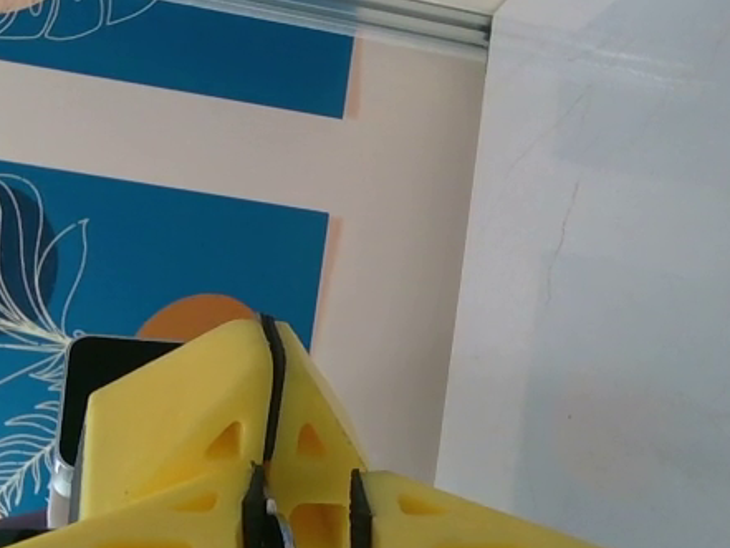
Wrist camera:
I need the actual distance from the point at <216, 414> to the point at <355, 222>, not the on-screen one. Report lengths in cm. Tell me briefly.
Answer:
Around 63.8 centimeters.
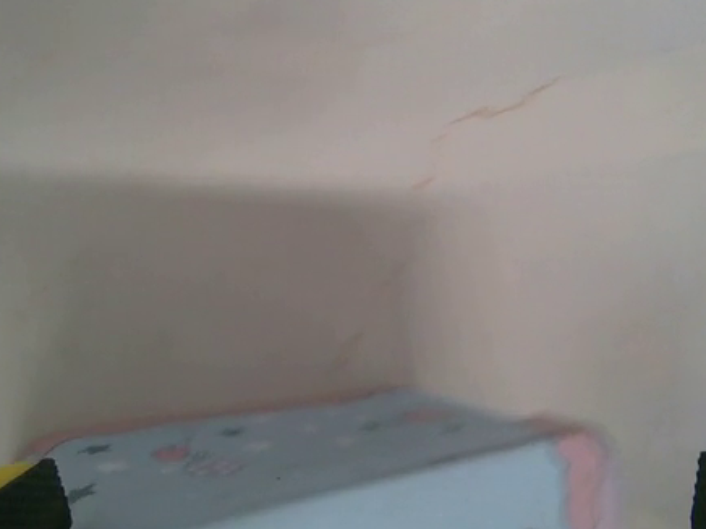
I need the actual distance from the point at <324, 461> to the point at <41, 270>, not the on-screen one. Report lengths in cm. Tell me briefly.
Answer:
Around 8.2 centimeters.
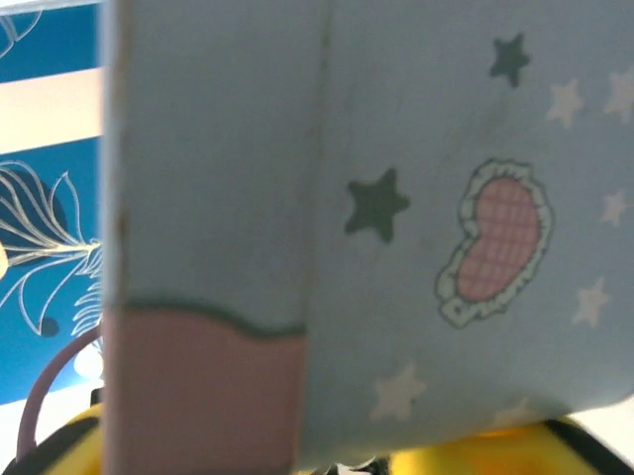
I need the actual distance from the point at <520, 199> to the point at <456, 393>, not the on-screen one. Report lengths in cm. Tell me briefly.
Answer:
Around 3.2 centimeters.
